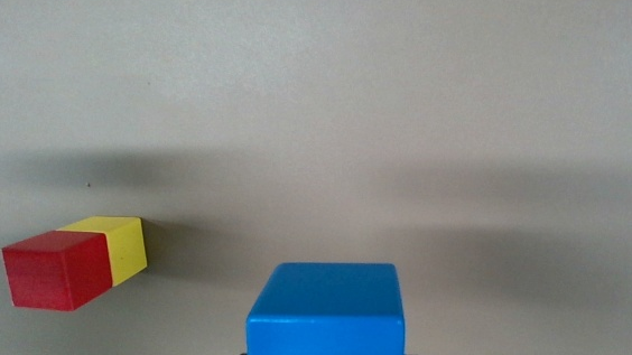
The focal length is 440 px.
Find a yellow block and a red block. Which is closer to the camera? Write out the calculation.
Yellow block: pixel (118, 246), depth: about 36.9 cm
Red block: pixel (55, 272), depth: about 31.4 cm
Depths: 31.4 < 36.9
Closer: red block
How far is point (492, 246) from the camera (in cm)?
37.3
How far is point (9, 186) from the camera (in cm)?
40.5
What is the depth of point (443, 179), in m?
0.363
